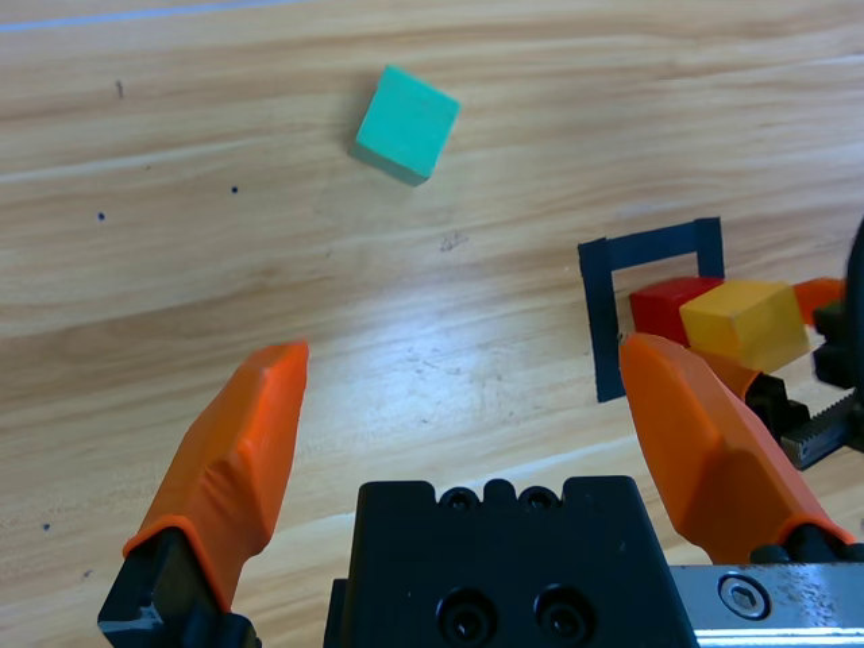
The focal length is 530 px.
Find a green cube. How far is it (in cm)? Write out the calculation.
Position in the image: (408, 123)
Endpoints: (367, 109), (444, 146)
Apparent size = √((444 − 367)² + (146 − 109)²) = 85 px
True size ≈ 4.0 cm
Distance from the camera = focal length × true size / apparent size = 530 × 4.0 / 85 = 24.9 cm
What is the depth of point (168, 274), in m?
0.277
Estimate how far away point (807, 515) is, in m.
0.081
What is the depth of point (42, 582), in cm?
28.4
